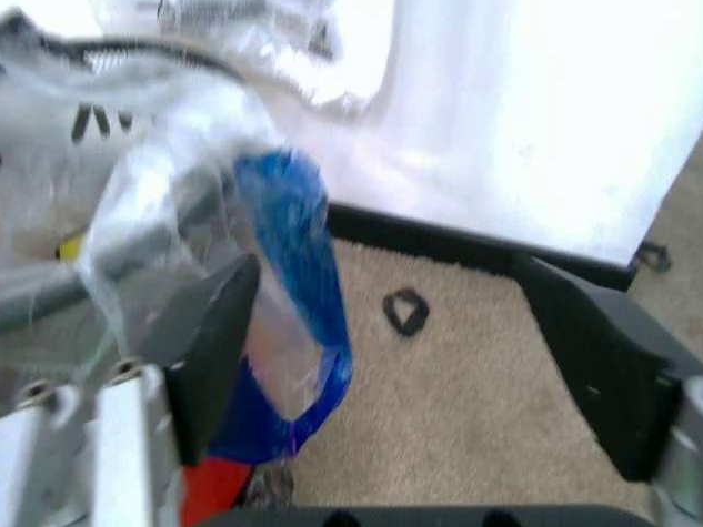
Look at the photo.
What depth does the camera see point [658, 189] at?
0.449 meters
Estimate, in the real 3D scene, the distance from point [381, 244] to point [658, 189].
0.359 meters
Who's farther from the camera here, point [642, 26] or point [498, 186]?
point [498, 186]
Along the viewing direction, how far away is point [523, 470]?
0.377 meters
Of point [452, 171] and point [381, 244], which lies nearer to the camera?
point [452, 171]
